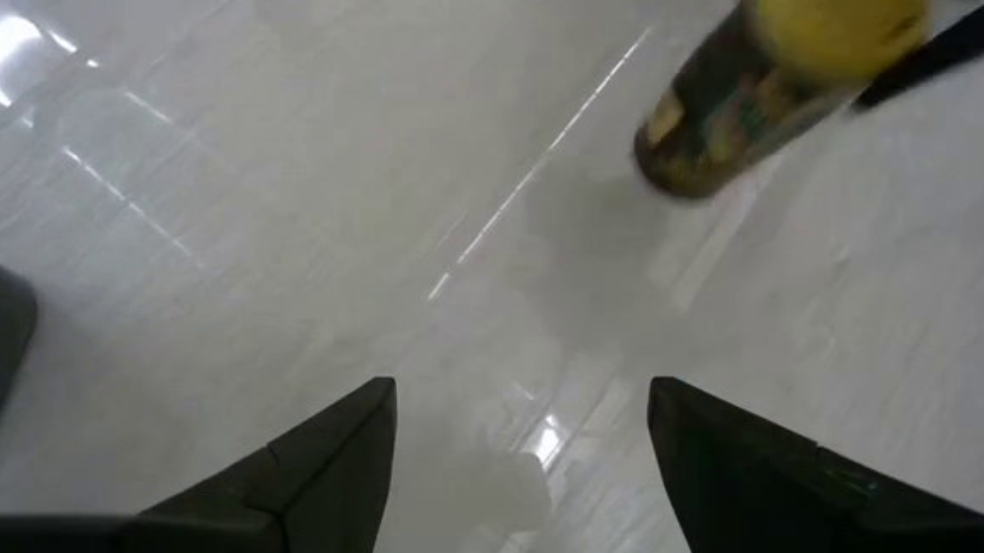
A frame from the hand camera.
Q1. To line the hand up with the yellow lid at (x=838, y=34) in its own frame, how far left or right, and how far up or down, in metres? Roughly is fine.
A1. 0.09 metres to the right; 0.07 metres up

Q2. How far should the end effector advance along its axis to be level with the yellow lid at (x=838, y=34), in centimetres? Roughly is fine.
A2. 8 centimetres

